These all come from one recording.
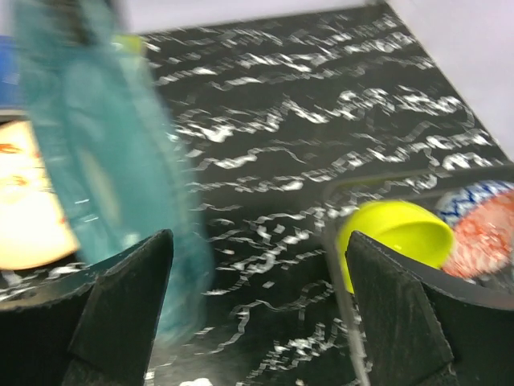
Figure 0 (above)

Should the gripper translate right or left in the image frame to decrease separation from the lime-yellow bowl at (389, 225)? Right
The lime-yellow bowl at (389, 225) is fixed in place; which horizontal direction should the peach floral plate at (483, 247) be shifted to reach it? Left
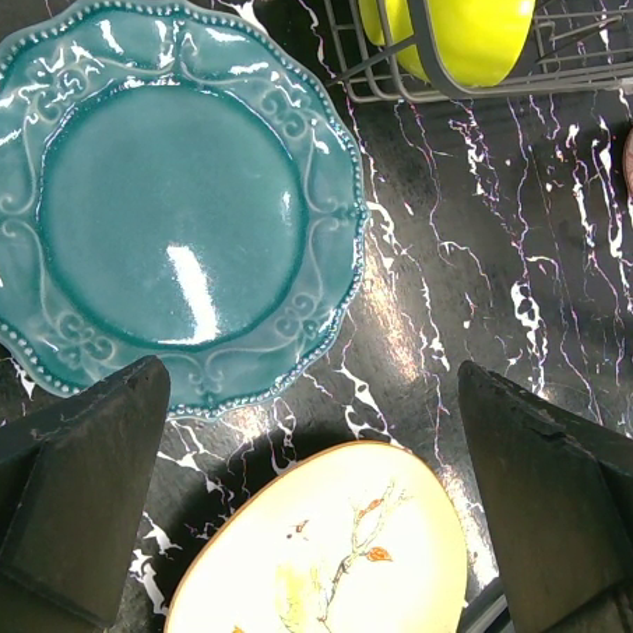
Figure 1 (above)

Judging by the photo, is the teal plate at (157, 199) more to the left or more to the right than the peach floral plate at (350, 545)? Left
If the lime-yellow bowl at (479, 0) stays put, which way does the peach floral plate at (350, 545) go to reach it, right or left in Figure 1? Right
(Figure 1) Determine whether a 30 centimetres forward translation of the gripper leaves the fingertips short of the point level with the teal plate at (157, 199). Nope
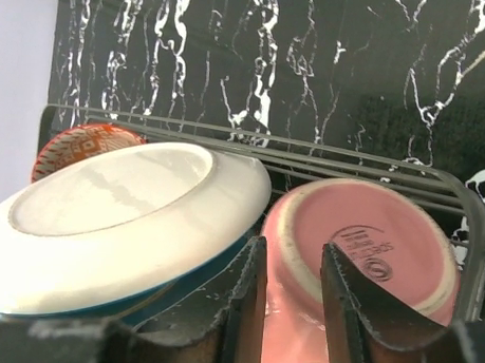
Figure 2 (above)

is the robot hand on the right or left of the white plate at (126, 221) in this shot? Right
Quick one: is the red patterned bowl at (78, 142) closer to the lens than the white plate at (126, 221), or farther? Farther
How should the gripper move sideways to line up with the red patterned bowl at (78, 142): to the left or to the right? Left
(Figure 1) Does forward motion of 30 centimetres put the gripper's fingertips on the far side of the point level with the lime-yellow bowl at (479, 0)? Yep
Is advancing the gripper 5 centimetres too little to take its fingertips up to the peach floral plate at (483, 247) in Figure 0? Yep
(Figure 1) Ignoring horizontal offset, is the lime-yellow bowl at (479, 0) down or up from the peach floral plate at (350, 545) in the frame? Up
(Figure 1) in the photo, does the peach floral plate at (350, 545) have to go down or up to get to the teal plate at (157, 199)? Up
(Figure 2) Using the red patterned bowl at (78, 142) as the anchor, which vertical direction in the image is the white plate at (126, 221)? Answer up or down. Down
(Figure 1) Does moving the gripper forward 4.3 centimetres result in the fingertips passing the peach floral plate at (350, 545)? Yep
